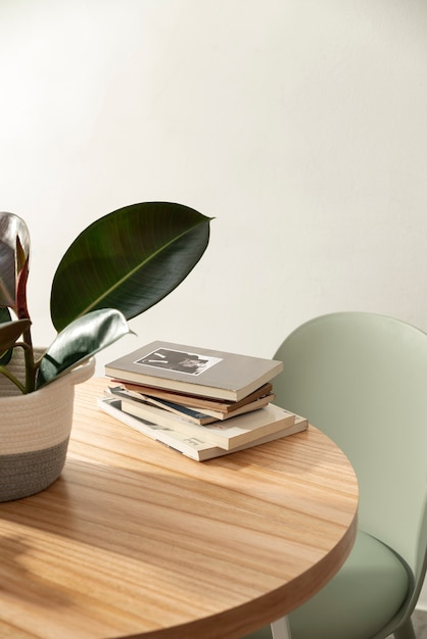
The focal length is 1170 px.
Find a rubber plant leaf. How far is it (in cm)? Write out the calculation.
Pixel: (128, 259)
Edges: (50, 304), (205, 216)
Apparent size = √((205 − 50)² + (304 − 216)²) = 178 px
Physical size ≈ 20.5 cm
Depth = focal length × physical size ÷ apparent size = 1170 × 20.5 ÷ 178 = 134.7 cm
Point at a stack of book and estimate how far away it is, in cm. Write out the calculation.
Pixel: (198, 398)
Edges: (112, 384), (306, 421)
Apparent size = √((306 − 112)² + (421 − 384)²) = 197 px
Physical size ≈ 25.3 cm
Depth = focal length × physical size ÷ apparent size = 1170 × 25.3 ÷ 197 = 150.3 cm
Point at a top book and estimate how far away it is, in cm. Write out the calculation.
Pixel: (195, 370)
Edges: (105, 365), (277, 374)
Apparent size = √((277 − 105)² + (374 − 365)²) = 172 px
Physical size ≈ 22.3 cm
Depth = focal length × physical size ÷ apparent size = 1170 × 22.3 ÷ 172 = 151.7 cm
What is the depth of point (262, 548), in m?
1.22
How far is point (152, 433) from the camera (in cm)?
149.1
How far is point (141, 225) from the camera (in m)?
1.35
